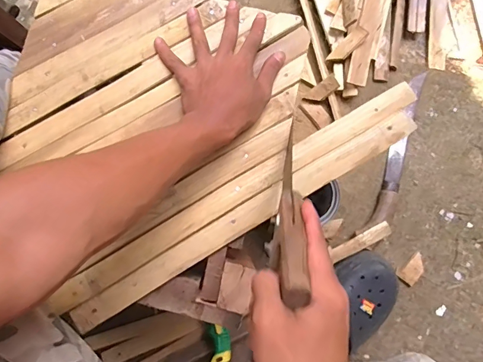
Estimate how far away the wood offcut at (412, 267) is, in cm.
70.5
